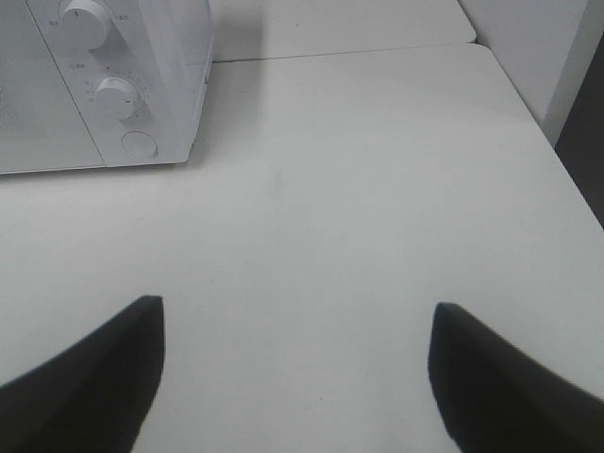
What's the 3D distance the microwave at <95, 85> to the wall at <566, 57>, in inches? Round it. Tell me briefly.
Roughly 19 inches in a straight line.
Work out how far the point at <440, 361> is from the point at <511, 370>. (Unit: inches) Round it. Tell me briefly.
It's about 1 inch.
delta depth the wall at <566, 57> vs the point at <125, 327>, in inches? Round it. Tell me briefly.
Around 16 inches deeper.
